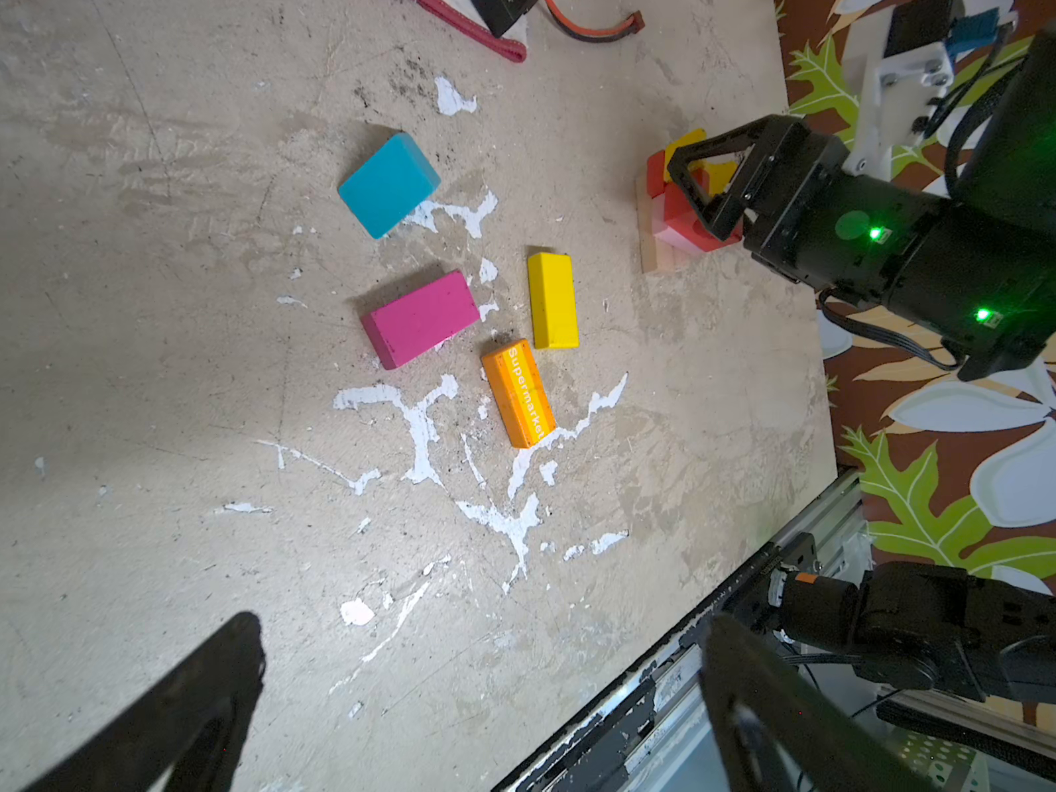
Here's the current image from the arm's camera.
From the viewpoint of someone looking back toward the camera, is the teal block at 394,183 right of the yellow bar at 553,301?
yes
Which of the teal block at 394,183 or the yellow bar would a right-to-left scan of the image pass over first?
the yellow bar
